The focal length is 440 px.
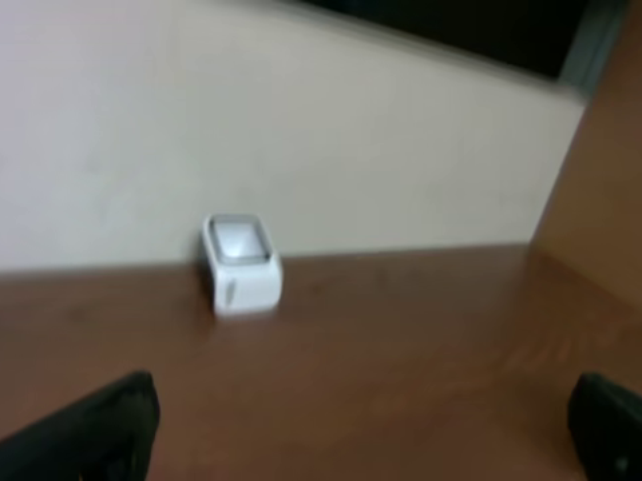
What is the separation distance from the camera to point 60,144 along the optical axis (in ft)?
1.726

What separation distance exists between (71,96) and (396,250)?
22.77 inches

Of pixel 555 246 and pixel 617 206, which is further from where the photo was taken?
pixel 555 246

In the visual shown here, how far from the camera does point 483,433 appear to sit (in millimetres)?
464

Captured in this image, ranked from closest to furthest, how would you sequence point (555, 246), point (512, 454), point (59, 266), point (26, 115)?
point (512, 454)
point (26, 115)
point (59, 266)
point (555, 246)

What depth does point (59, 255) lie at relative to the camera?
582mm

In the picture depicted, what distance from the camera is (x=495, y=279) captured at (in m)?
0.828

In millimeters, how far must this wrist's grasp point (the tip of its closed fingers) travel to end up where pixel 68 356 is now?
451

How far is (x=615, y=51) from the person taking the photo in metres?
0.878

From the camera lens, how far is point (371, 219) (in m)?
0.792

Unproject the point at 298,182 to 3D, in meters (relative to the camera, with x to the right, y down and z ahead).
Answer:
(-0.033, -0.091, 0.689)

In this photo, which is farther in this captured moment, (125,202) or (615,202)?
(615,202)

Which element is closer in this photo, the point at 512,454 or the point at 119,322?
the point at 512,454

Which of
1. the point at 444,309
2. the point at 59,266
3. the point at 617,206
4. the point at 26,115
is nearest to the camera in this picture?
the point at 26,115

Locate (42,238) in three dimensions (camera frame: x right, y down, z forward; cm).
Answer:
(-34.1, -0.2, 56.4)

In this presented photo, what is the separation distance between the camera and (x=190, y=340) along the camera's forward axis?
511mm

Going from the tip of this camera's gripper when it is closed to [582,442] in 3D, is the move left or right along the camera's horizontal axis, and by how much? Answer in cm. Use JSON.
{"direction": "right", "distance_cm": 4.6}

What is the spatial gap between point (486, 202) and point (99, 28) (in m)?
0.753

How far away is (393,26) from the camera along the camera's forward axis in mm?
701

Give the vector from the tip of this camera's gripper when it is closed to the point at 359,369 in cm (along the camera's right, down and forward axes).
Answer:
(3.9, 12.2, 42.7)

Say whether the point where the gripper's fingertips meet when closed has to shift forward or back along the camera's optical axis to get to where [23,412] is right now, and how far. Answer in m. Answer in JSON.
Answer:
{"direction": "forward", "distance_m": 0.297}

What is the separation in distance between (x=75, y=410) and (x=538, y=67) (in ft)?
3.440

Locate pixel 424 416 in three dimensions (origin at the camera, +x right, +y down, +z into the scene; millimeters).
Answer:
(115, 195, 471)

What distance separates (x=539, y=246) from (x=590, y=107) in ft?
1.132

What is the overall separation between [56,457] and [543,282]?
948 millimetres

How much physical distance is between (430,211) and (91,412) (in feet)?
2.689

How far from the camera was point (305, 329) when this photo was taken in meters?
0.569
